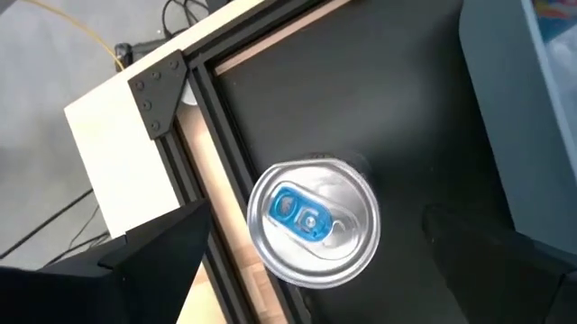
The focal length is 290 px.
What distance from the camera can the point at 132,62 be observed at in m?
1.250

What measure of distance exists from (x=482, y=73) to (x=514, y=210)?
0.303 ft

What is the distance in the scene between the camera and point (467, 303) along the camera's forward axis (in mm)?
83

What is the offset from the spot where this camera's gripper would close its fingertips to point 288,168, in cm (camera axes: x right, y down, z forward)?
(-1.1, -1.8, 1.2)

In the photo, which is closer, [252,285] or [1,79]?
[252,285]

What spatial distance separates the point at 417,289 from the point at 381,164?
0.347 feet

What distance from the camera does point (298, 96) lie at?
0.829 ft

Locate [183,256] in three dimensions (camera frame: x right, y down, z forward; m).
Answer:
(-0.032, 0.027, 0.086)

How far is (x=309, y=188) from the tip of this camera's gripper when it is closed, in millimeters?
13

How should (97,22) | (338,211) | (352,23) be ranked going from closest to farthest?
(338,211) < (352,23) < (97,22)

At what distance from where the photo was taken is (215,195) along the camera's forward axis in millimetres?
273

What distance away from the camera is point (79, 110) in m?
0.316

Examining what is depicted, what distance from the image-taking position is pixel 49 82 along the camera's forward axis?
1.400 m

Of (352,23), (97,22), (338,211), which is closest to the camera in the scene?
(338,211)

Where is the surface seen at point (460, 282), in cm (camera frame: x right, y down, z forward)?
(5.0, 3.5, 8.6)

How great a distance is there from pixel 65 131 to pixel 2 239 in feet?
2.361

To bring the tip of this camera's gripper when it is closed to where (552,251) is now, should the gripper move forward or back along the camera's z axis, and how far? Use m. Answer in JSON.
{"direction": "back", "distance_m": 0.042}

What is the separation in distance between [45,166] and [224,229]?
163.4cm

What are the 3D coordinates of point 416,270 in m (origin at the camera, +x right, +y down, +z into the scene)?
(0.101, 0.086, 0.235)

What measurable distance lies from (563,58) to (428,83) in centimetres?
8.6

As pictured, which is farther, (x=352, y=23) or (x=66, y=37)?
(x=66, y=37)

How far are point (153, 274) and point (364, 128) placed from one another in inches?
7.93

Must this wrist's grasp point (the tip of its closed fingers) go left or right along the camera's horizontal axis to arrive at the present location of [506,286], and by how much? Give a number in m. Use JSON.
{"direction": "right", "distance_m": 0.042}

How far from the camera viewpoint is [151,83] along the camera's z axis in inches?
10.33

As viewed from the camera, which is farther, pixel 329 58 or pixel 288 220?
pixel 329 58

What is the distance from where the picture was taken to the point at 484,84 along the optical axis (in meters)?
0.182

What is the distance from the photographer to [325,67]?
0.246 m
